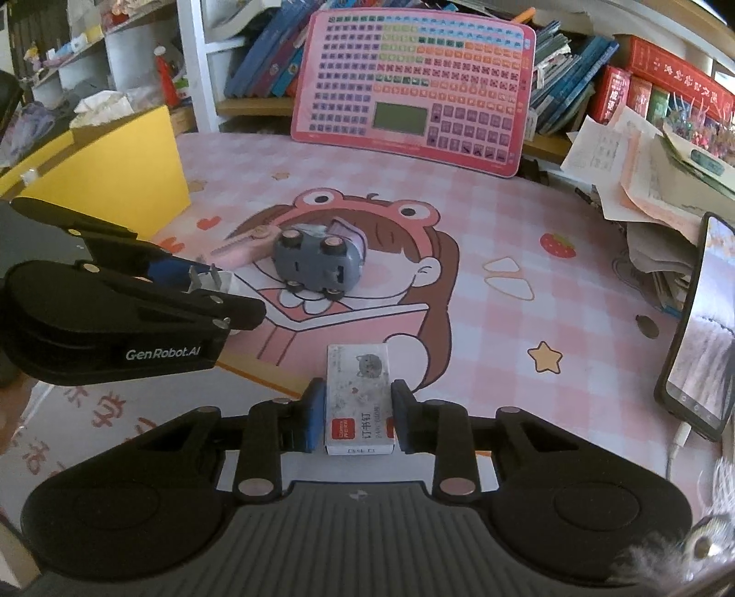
Estimate the depth separation of the coin @ (647, 326) relative to the white staple box @ (359, 397).
(A) 3.1 cm
(B) 6.8 cm
(C) 31.1 cm
(D) 14.5 cm
B
Distance from the coin @ (647, 326) to the white staple box @ (359, 397)?
(A) 6.1 cm
(B) 12.3 cm
(C) 24.8 cm
(D) 3.0 cm
C
Could you estimate how far pixel (438, 559) is from the camera?
(A) 4.0 cm
(B) 2.0 cm
(C) 1.0 cm
(D) 8.1 cm
A
Pixel (209, 234) — depth?
(A) 29.4 cm
(B) 46.1 cm
(C) 72.5 cm
A
